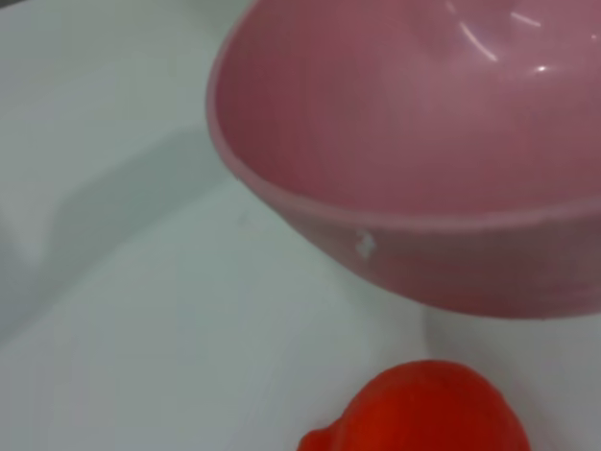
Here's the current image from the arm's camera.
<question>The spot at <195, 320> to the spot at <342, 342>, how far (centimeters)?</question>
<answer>about 7.6 cm</answer>
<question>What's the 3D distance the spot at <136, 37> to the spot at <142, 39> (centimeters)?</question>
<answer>about 0.7 cm</answer>
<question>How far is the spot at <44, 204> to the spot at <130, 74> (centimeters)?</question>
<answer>about 13.7 cm</answer>
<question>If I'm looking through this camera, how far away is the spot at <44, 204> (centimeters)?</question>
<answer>about 36.6 cm</answer>
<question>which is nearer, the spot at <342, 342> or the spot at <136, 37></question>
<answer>the spot at <342, 342></answer>
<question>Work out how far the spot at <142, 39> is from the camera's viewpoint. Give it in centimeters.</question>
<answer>about 48.3 cm</answer>
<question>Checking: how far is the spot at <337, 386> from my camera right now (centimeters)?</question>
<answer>about 26.0 cm</answer>
